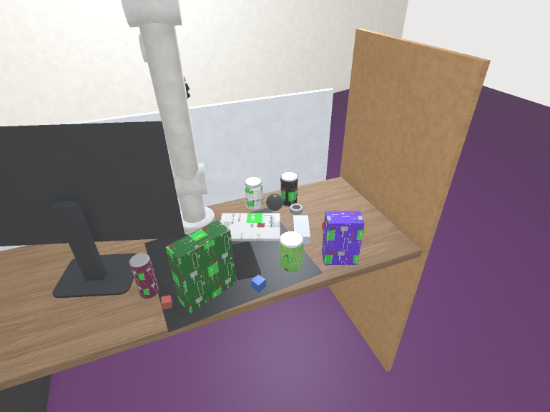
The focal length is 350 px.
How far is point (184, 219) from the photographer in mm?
1235

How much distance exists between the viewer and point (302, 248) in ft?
3.398

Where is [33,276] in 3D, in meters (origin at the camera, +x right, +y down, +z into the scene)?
(-0.743, 0.218, 1.073)

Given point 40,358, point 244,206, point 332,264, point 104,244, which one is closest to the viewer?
point 40,358

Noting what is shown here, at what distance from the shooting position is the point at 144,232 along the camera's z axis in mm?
986

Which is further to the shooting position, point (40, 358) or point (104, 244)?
point (104, 244)

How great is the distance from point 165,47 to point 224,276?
2.013 feet

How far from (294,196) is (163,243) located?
0.508 meters

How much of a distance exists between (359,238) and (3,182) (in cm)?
95.9

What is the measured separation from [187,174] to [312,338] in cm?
105.8

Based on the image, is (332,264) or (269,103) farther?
(269,103)

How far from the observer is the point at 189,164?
3.559ft

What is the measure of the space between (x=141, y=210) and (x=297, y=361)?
1068 millimetres

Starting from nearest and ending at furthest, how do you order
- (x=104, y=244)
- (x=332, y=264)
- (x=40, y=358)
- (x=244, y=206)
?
(x=40, y=358)
(x=332, y=264)
(x=104, y=244)
(x=244, y=206)

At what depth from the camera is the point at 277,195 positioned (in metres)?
1.314

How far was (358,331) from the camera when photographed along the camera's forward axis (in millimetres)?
1727

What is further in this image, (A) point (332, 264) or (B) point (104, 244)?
(B) point (104, 244)

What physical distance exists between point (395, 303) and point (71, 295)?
1125 mm

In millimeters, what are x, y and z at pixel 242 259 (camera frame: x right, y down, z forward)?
(-105, 171, 1113)

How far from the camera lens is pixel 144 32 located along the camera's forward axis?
0.803 metres

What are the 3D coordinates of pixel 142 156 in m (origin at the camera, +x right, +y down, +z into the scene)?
(-0.325, -0.121, 0.853)

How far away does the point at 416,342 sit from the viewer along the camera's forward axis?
1.676 meters

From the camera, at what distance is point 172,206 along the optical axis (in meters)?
0.942
